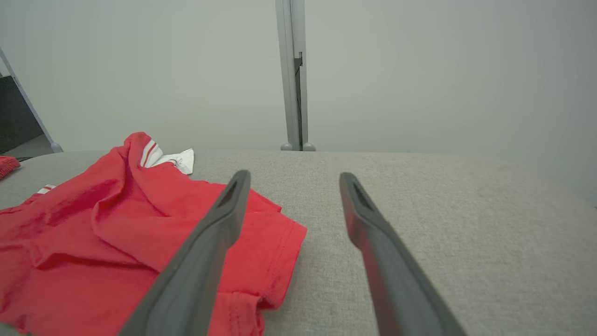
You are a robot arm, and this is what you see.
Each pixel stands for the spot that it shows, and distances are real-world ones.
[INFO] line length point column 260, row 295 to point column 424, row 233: 17.5 centimeters
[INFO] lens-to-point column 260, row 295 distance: 13.3 centimeters
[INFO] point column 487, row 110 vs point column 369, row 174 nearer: point column 369, row 174
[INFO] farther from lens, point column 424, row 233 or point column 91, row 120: point column 91, row 120
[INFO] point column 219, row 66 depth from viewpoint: 61.8 centimeters
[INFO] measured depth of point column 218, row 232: 7.3 centimeters
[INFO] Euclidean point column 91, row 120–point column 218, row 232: 101.4 centimeters
